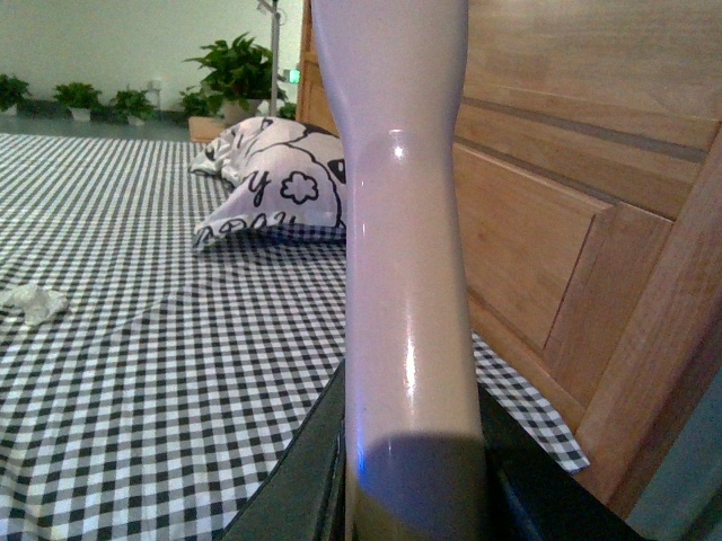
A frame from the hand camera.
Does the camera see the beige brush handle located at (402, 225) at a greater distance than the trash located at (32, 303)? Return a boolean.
false
